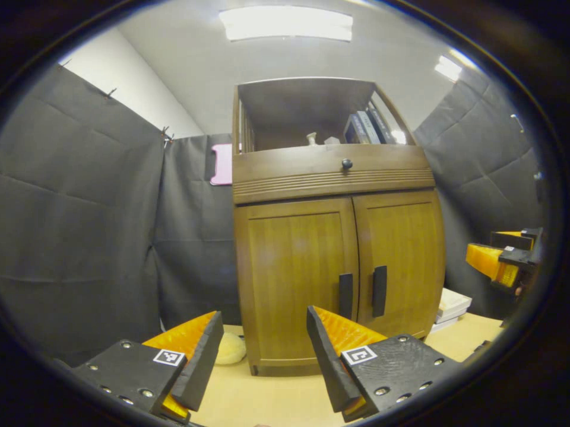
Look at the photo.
distance from the spot at x=240, y=127 to the spot at x=393, y=198?
(A) 18.6 cm
(B) 62.4 cm
(C) 34.0 cm
Answer: (B) 62.4 cm
Is the spot at x=158, y=99 less than 120 cm away from where the picture was taken?
(A) Yes
(B) No
Answer: (B) No
Give me the depth of the spot at x=228, y=134.
(A) 139.3 cm
(B) 65.3 cm
Answer: (A) 139.3 cm
I need the actual distance from the spot at x=145, y=153 to the spot at x=158, y=99, not the on-screen one.
(A) 225.3 cm
(B) 147.7 cm
(C) 96.8 cm
(D) 343.6 cm
Answer: (B) 147.7 cm
